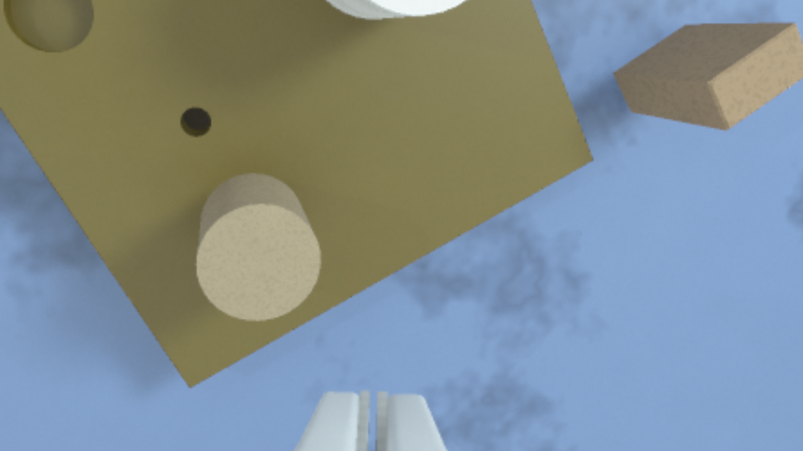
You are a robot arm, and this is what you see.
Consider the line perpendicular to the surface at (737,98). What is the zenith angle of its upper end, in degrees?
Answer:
0°
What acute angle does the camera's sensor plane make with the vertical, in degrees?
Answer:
68°
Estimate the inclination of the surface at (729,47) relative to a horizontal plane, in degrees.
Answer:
90°
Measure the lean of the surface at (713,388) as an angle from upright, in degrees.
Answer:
90°
